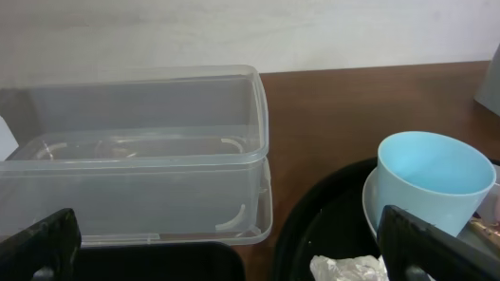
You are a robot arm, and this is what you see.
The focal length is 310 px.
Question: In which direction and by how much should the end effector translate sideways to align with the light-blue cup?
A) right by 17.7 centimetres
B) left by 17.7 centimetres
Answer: A

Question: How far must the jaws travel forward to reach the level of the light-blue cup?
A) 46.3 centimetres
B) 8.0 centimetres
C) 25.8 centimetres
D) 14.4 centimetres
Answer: D

